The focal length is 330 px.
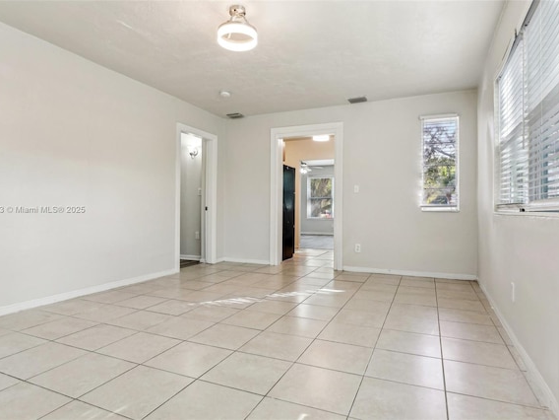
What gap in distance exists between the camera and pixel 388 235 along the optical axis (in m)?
4.72

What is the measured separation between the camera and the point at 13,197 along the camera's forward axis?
282 centimetres

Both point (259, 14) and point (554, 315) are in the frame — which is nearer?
point (554, 315)

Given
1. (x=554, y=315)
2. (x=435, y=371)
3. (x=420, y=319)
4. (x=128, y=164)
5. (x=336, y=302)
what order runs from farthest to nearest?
(x=128, y=164)
(x=336, y=302)
(x=420, y=319)
(x=435, y=371)
(x=554, y=315)

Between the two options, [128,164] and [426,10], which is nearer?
[426,10]

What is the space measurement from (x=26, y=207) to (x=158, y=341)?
1.84 meters

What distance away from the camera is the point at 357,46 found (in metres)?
3.16

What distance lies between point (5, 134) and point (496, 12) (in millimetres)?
4141

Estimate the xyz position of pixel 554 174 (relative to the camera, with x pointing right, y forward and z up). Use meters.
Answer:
(1.37, 1.67, 0.18)

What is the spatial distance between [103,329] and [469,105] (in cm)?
481

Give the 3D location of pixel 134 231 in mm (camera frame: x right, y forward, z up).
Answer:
(-1775, 3991, -258)

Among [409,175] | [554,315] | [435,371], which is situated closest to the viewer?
[554,315]

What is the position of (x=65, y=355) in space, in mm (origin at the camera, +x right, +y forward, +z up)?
(-1326, 2015, -898)

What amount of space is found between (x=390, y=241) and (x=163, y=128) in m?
3.51

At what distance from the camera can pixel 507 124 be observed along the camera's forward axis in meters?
2.66

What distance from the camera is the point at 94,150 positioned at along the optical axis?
3.49m

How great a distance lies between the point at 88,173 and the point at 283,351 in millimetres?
2744

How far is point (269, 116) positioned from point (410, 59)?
8.26ft

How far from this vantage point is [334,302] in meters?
3.26

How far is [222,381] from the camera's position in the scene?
174 cm

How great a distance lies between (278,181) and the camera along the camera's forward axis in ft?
17.9

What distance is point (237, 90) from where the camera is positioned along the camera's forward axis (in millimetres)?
4330

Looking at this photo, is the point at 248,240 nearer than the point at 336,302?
No
